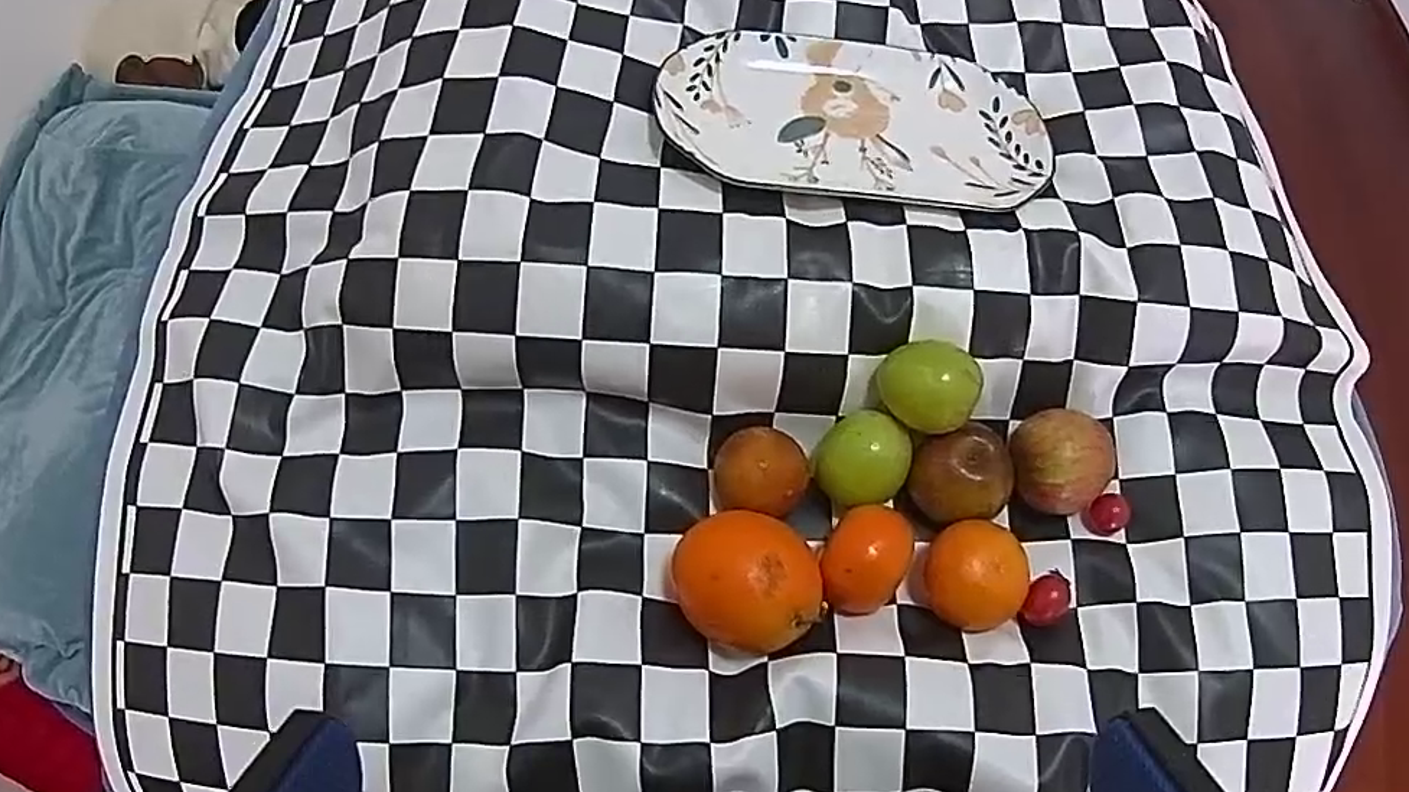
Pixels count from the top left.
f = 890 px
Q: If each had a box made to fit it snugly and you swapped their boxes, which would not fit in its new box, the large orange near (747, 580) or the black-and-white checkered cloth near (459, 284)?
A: the black-and-white checkered cloth
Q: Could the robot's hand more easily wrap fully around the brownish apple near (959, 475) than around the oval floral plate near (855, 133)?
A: yes
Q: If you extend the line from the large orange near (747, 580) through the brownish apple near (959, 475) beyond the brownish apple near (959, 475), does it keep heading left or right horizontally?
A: right
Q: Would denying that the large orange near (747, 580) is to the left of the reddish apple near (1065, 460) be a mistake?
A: yes
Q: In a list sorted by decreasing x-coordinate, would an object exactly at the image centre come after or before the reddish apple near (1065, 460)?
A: after
